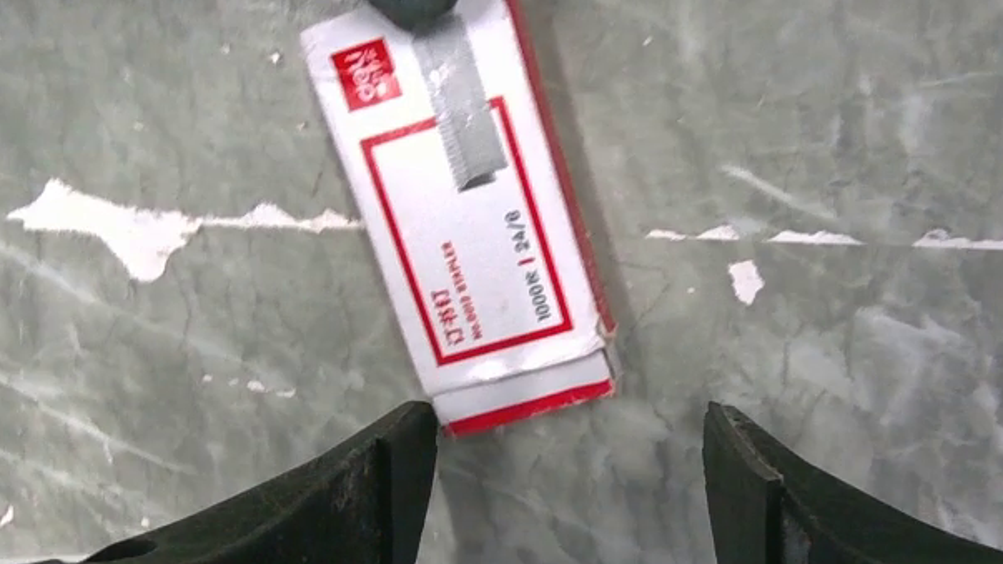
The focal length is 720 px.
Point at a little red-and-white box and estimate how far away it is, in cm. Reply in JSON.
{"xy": [481, 248], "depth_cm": 13.0}
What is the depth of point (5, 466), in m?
0.163
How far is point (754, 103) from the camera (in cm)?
13.7
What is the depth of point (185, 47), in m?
0.139
